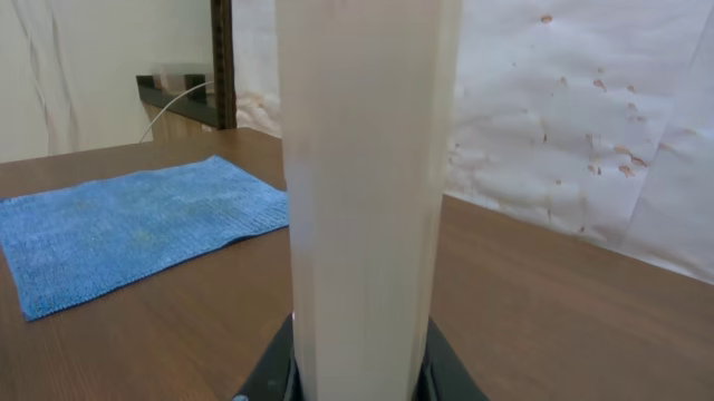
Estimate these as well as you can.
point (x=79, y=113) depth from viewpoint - 49.7 inches.
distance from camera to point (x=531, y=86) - 17.5 inches.
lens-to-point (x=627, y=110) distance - 15.1 inches.
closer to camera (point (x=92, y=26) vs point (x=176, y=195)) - Point (x=176, y=195).
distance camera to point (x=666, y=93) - 14.2 inches.
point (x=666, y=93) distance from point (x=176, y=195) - 23.3 inches.
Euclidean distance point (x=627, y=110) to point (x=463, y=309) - 11.0 inches.
